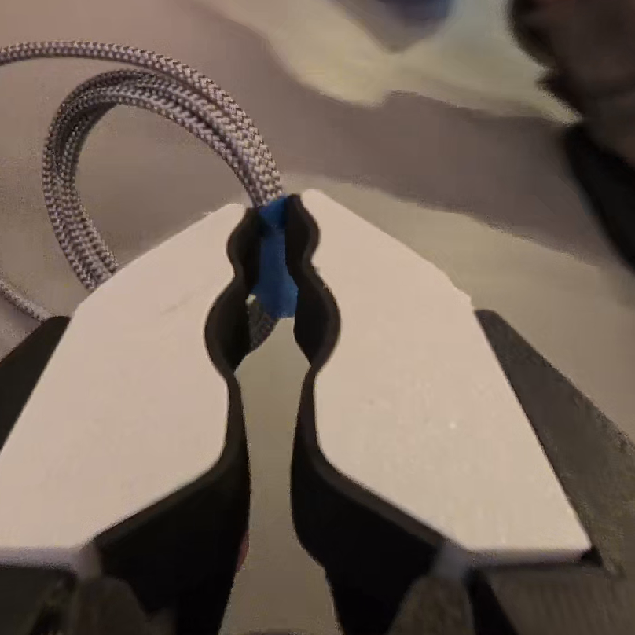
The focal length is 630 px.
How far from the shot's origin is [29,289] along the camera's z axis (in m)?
0.196

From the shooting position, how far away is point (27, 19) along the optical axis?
227mm

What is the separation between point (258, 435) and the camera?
227 millimetres

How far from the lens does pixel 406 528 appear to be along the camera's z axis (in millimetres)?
68

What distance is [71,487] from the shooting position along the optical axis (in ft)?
0.227

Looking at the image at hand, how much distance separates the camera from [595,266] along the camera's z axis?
0.401m

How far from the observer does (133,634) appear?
0.189 feet

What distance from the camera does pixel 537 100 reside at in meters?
0.440

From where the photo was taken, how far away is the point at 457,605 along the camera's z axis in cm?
6.2
